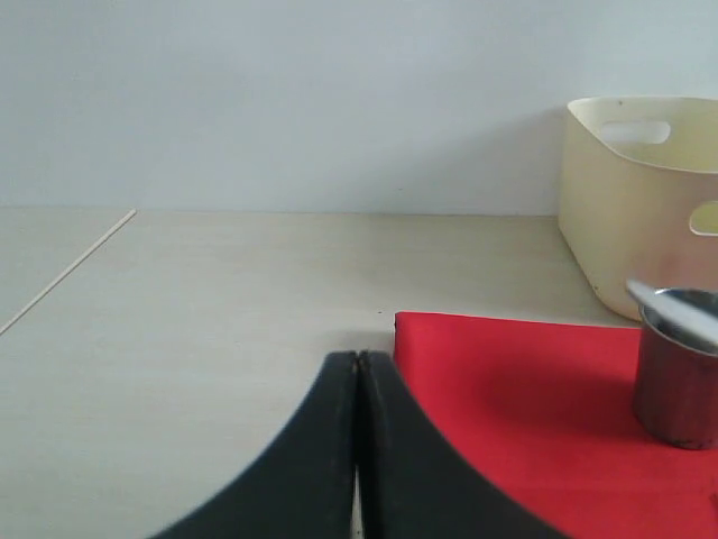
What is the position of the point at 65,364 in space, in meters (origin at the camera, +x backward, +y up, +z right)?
(-0.452, -0.097, -0.236)

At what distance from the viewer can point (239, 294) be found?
0.54 metres

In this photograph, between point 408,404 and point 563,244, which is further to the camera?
point 563,244

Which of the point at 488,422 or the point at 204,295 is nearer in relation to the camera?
the point at 488,422

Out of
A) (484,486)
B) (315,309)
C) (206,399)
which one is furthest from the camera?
(315,309)

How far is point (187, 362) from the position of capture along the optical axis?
17.78 inches

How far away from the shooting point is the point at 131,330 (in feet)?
1.61

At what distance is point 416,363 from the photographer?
1.387 ft

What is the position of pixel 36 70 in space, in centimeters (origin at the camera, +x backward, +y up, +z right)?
(-66.1, 20.6, -38.0)

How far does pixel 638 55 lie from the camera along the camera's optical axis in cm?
59.8

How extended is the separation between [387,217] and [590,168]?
252 millimetres

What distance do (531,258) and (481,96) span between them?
19.3 centimetres

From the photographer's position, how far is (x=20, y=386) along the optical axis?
431mm

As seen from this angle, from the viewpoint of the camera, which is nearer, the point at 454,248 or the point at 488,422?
the point at 488,422

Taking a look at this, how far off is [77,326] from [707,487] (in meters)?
0.49

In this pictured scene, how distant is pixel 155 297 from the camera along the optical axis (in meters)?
0.54

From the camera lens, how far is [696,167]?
62.9 cm

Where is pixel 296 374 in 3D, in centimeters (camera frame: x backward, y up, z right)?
(-43.4, -10.2, -4.7)

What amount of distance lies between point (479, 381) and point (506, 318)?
0.328 ft

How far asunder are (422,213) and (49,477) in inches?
18.93

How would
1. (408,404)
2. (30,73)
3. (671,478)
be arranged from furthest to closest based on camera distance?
1. (30,73)
2. (671,478)
3. (408,404)

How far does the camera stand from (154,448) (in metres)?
0.37

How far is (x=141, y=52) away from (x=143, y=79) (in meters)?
0.03
